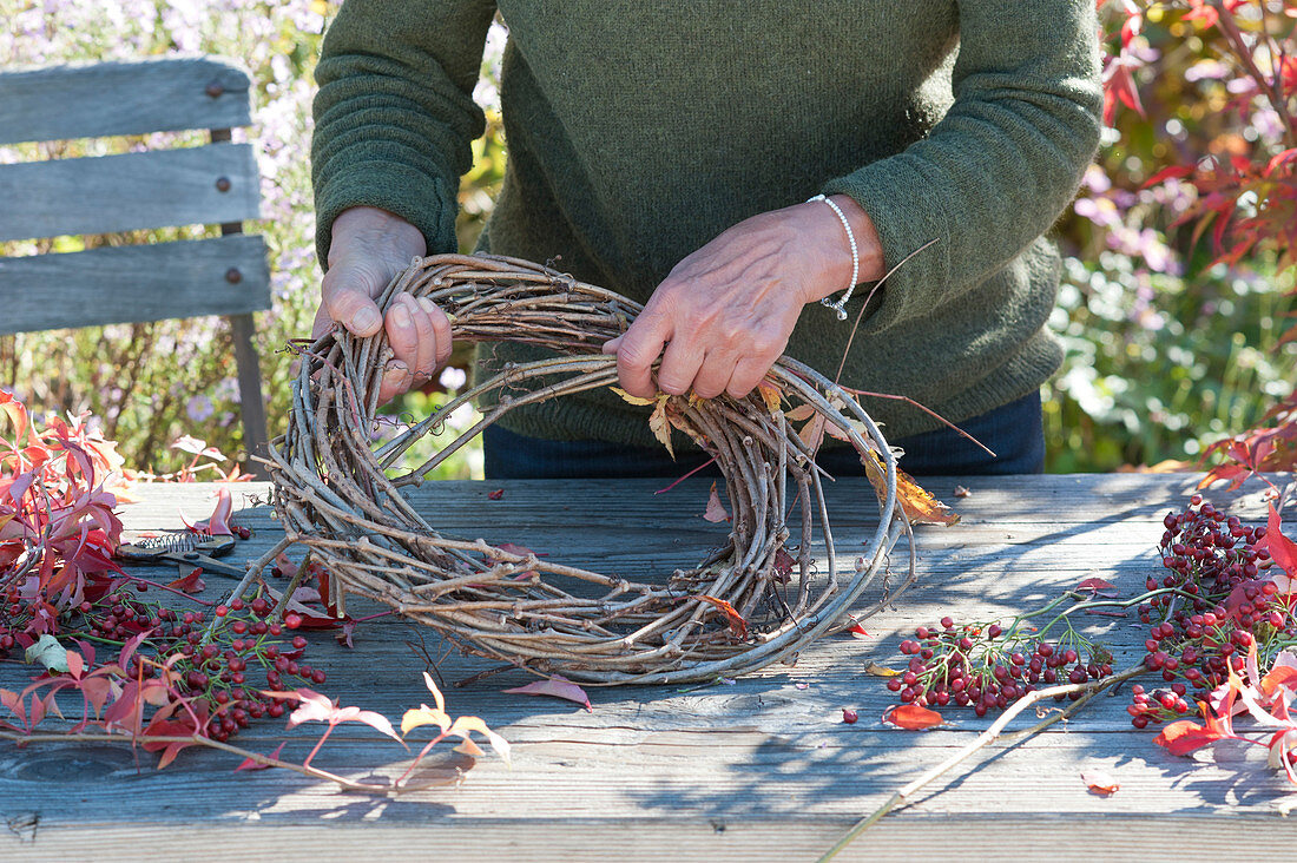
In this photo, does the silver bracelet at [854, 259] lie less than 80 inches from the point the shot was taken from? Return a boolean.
true
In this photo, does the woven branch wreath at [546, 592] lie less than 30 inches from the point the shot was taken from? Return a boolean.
false
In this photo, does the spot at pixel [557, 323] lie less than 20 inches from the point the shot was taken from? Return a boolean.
false
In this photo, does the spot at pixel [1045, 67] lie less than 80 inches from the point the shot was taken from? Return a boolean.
true
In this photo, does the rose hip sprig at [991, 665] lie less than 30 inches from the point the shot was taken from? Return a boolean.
false
